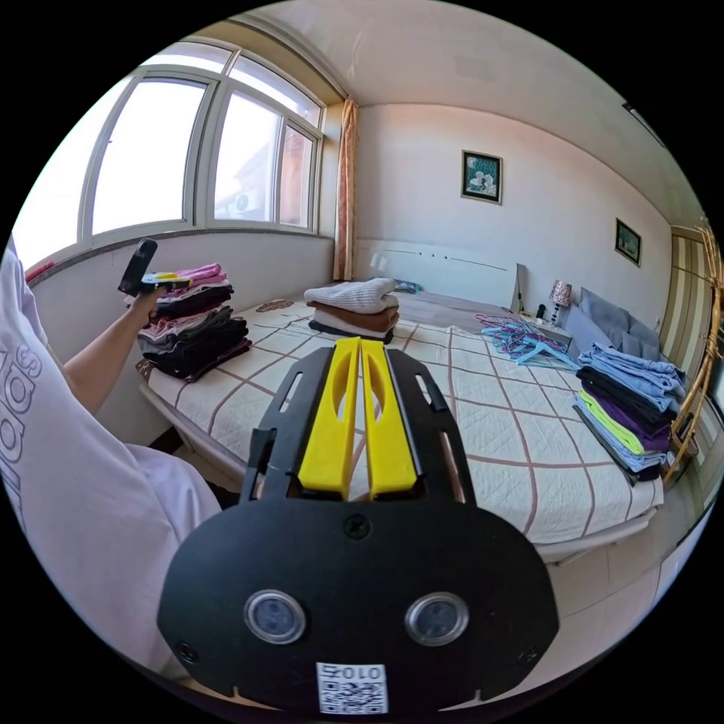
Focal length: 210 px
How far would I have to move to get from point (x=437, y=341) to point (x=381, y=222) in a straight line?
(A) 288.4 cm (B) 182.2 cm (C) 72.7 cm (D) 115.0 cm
B
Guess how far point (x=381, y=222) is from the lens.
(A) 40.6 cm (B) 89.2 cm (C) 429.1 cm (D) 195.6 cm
D
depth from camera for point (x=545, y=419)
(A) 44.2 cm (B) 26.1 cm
A
